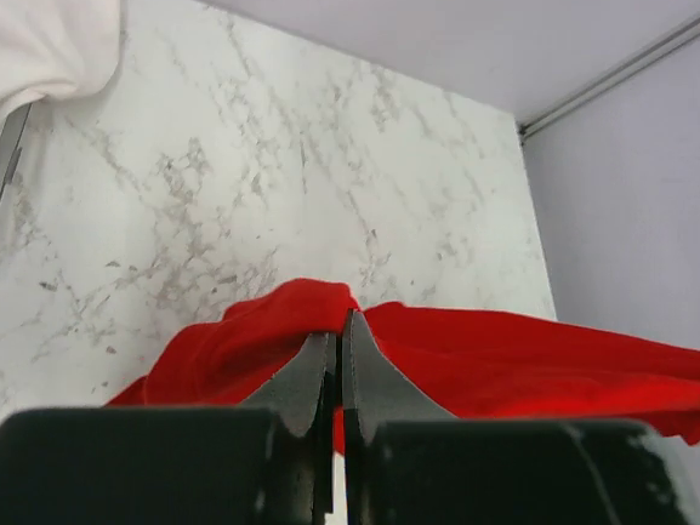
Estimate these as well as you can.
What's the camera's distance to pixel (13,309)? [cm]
Approximately 44.2 centimetres
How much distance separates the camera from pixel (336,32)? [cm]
Approximately 74.4 centimetres
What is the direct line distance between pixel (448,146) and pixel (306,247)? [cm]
Approximately 37.6 centimetres
